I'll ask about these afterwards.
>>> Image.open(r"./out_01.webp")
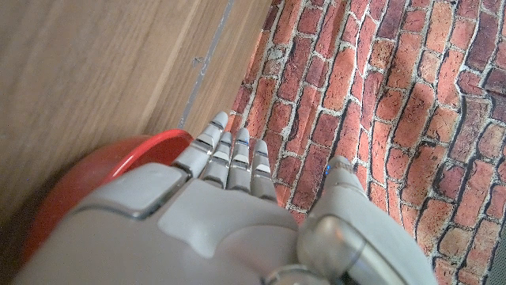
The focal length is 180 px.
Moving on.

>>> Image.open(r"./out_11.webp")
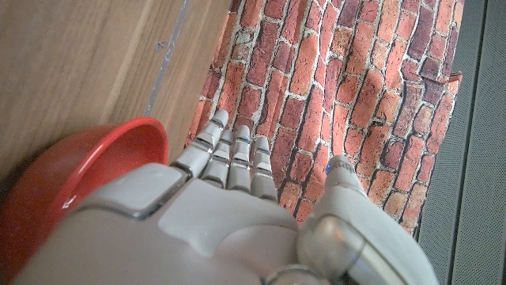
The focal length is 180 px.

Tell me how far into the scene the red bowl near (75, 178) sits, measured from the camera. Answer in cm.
10.4

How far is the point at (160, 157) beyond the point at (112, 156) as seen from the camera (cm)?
3.0

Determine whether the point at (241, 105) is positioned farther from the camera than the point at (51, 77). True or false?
true

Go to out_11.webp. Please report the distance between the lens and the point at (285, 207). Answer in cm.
60.0

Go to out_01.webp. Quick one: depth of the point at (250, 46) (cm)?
51.7

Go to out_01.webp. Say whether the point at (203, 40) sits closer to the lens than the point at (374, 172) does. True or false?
true

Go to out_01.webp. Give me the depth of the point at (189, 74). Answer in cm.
24.1

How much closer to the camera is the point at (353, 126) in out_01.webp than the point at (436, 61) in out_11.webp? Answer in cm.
12.6

